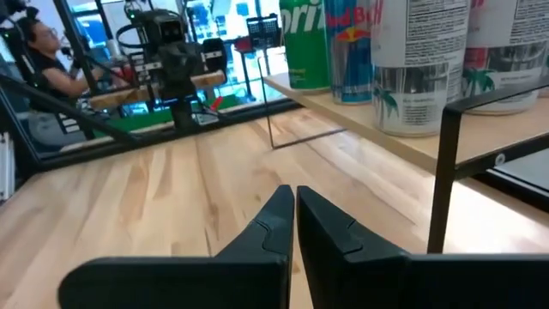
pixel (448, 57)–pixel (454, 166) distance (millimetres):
66
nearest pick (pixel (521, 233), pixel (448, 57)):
pixel (448, 57)
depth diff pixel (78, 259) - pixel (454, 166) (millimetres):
202
